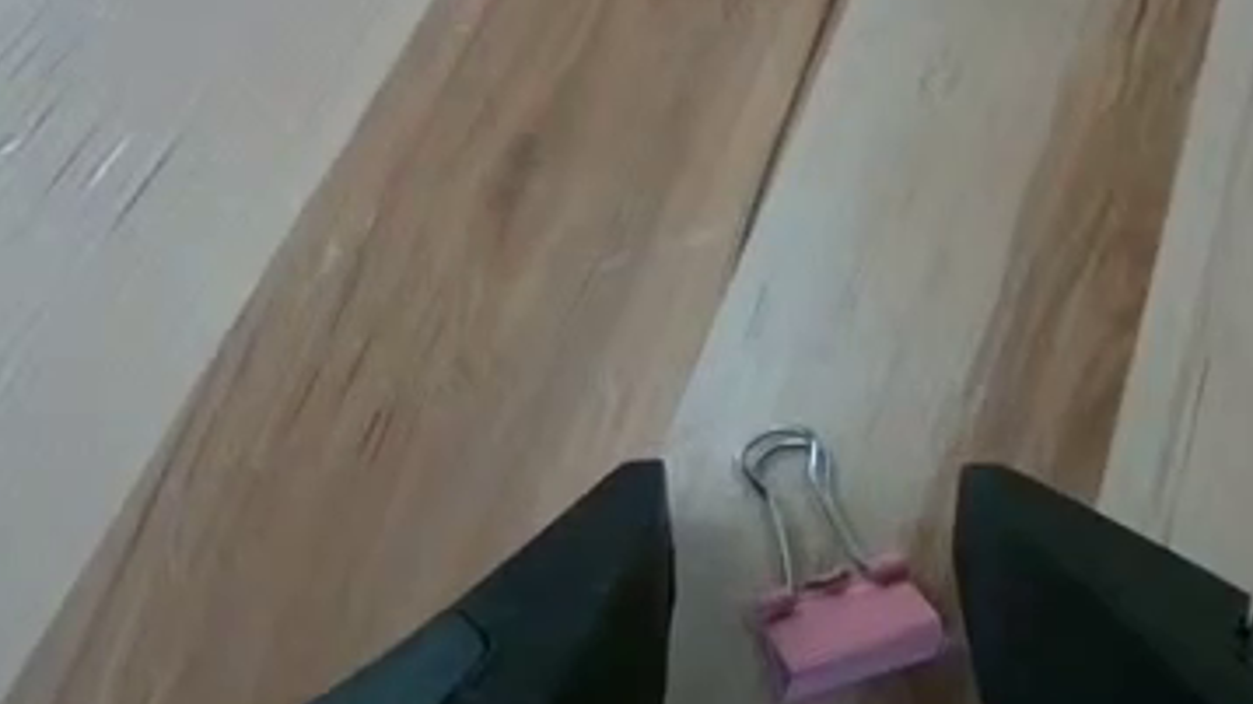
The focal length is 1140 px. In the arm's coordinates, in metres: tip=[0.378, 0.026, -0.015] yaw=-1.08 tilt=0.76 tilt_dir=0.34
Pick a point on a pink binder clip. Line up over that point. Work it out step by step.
Pink binder clip: pixel (848, 628)
Where the gripper would land: (824, 532)
Error right in the image ≈ 0.002 m
Error up in the image ≈ -0.010 m
Image right, in the arm's axes = (cos(yaw), sin(yaw)) = (cos(-1.08), sin(-1.08)) = (0.471, -0.882)
Image up, in the arm's axes = (-sin(yaw), cos(yaw)) = (0.882, 0.471)
Move = error right × image right + error up × image up = 0.002 × (0.471, -0.882) + (-0.010) × (0.882, 0.471) = (-0.008, -0.006) m
New position = tip + move = (0.378, 0.026) + (-0.008, -0.006) = (0.370, 0.020) m
Distance to move = √((-0.008)² + (-0.006)²) = 0.010 m
Already lined up (within 0.02 m)? 0.010 < 0.02, so yes
